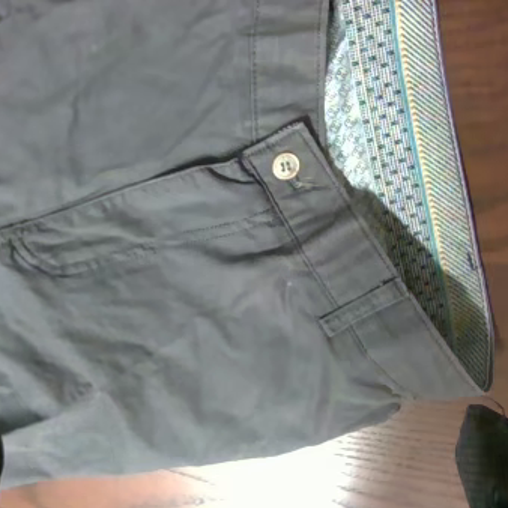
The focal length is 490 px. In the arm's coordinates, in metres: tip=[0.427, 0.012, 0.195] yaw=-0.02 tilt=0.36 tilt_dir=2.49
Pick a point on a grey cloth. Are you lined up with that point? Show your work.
Grey cloth: pixel (151, 298)
Going straight down, the gripper lands at: (326, 258)
Gap right in the picture ≈ -0.115 m
Gap up in the picture ≈ -0.036 m
Picture right, in the arm's axes = (cos(yaw), sin(yaw)) = (cos(-0.02), sin(-0.02)) = (1.000, -0.020)
Picture up, in the arm's axes = (-sin(yaw), cos(yaw)) = (0.020, 1.000)
Move = gap right · picture right + gap up · picture up = -0.115 · (1.000, -0.020) + (-0.036) · (0.020, 1.000) = (-0.116, -0.034) m
Goal = tip + move = (0.427, 0.012) + (-0.116, -0.034) = (0.311, -0.022) m
Distance to move = √((-0.116)² + (-0.034)²) = 0.121 m
Lined up (within 0.02 m)? 0.121 ≥ 0.02, so no
